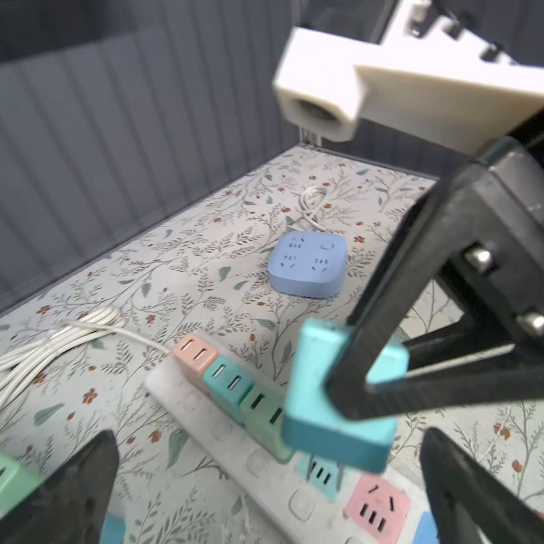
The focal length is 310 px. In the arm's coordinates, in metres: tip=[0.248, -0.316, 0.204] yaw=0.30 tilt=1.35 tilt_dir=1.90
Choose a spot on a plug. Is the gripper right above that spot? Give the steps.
Plug: at (336, 424)
Going straight down, the gripper lands: below the picture
Gap right in the picture ≈ 0.023 m
Gap up in the picture ≈ 0.012 m
Picture right, in the arm's axes = (cos(yaw), sin(yaw)) = (cos(0.30), sin(0.30)) = (0.955, 0.296)
Picture up, in the arm's axes = (-sin(yaw), cos(yaw)) = (-0.296, 0.955)
Move = gap right · picture right + gap up · picture up = 0.023 · (0.955, 0.296) + 0.012 · (-0.296, 0.955) = (0.018, 0.018) m
Goal = tip + move = (0.248, -0.316) + (0.018, 0.018) = (0.266, -0.298) m
Length of the move = √(0.018² + 0.018²) = 0.025 m
Lined up (within 0.02 m)? 0.025 ≥ 0.02, so no
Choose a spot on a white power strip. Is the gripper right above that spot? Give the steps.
White power strip: at (257, 470)
Going straight down, the gripper lands: below the picture
Gap right in the picture ≈ -0.031 m
Gap up in the picture ≈ 0.052 m
Picture right, in the arm's axes = (cos(yaw), sin(yaw)) = (cos(0.30), sin(0.30)) = (0.955, 0.296)
Picture up, in the arm's axes = (-sin(yaw), cos(yaw)) = (-0.296, 0.955)
Move = gap right · picture right + gap up · picture up = -0.031 · (0.955, 0.296) + 0.052 · (-0.296, 0.955) = (-0.045, 0.040) m
Goal = tip + move = (0.248, -0.316) + (-0.045, 0.040) = (0.203, -0.276) m
Length of the move = √((-0.045)² + 0.040²) = 0.060 m
Lined up (within 0.02 m)? 0.060 ≥ 0.02, so no
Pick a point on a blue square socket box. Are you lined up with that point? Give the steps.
Blue square socket box: at (305, 266)
Going straight down, the gripper lands: below the picture
Gap right in the picture ≈ 0.029 m
Gap up in the picture ≈ 0.267 m
Picture right, in the arm's axes = (cos(yaw), sin(yaw)) = (cos(0.30), sin(0.30)) = (0.955, 0.296)
Picture up, in the arm's axes = (-sin(yaw), cos(yaw)) = (-0.296, 0.955)
Move = gap right · picture right + gap up · picture up = 0.029 · (0.955, 0.296) + 0.267 · (-0.296, 0.955) = (-0.051, 0.264) m
Goal = tip + move = (0.248, -0.316) + (-0.051, 0.264) = (0.197, -0.052) m
Length of the move = √((-0.051)² + 0.264²) = 0.269 m
Lined up (within 0.02 m)? 0.269 ≥ 0.02, so no
